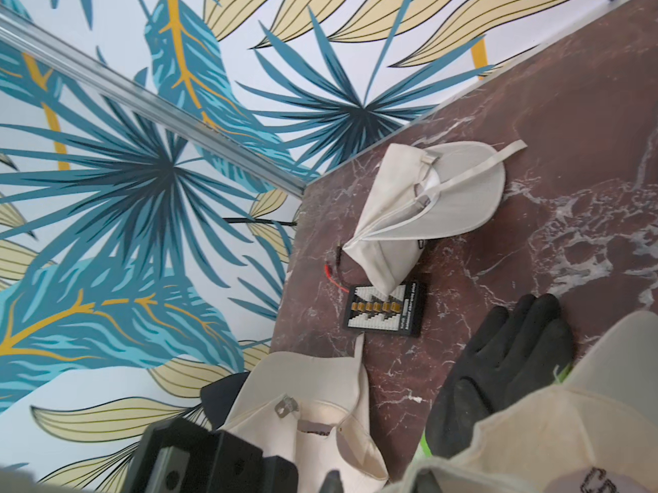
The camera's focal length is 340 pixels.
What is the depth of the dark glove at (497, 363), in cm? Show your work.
Physical span: about 17.0 cm
Endpoints: (428, 417), (562, 314)
Span in pixels = sqrt((562 - 428)^2 + (417 - 314)^2) = 169 px
Depth = focal length * physical span / span in pixels = 340 * 17.0 / 169 = 34.2 cm
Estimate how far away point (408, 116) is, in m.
0.59
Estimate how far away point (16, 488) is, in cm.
6.4
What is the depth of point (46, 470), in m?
0.54
